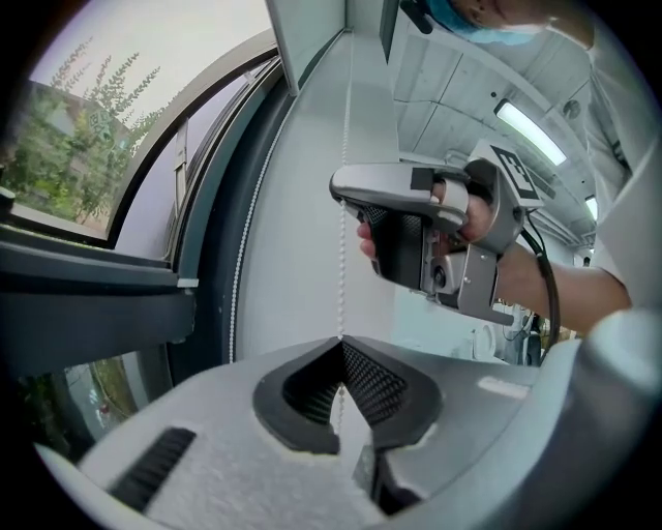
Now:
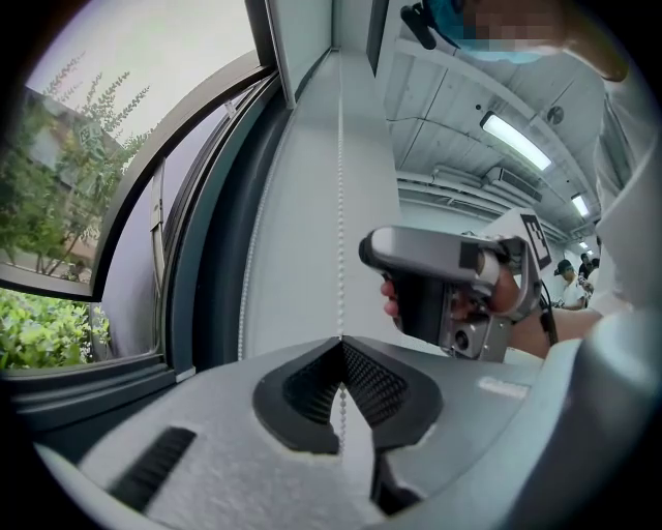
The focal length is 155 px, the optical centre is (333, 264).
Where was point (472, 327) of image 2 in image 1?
moved
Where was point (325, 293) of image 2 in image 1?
[327, 220]
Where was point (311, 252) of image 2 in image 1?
[317, 187]
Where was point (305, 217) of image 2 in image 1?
[313, 161]
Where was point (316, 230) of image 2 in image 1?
[322, 170]
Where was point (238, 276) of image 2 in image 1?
[250, 203]
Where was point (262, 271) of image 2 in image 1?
[271, 202]
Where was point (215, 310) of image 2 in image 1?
[226, 228]
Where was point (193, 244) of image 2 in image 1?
[216, 170]
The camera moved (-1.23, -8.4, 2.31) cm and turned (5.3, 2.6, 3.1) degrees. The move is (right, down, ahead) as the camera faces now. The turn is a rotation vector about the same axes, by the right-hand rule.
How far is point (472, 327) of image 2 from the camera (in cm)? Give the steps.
In image 1: it moved, so can't triangulate
Depth ≈ 9.5 cm
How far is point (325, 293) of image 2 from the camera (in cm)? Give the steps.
In image 1: (327, 220)
Lens distortion: small
Corrected for the turn = (327, 220) rotated by (-5.3, -2.6, -3.1) degrees = (318, 236)
Disparity in y = 236 - 293 = -57 px
Pixels from centre = 236 - 264 = -28 px
Depth = (focal length · move down - pixels from centre · move ahead) / disparity = (155 · (-8.4) - (-28) · 2.31) / (-57) = (-1302 - (-64.68)) / (-57) = -1237.32 / (-57) = 21.7 cm
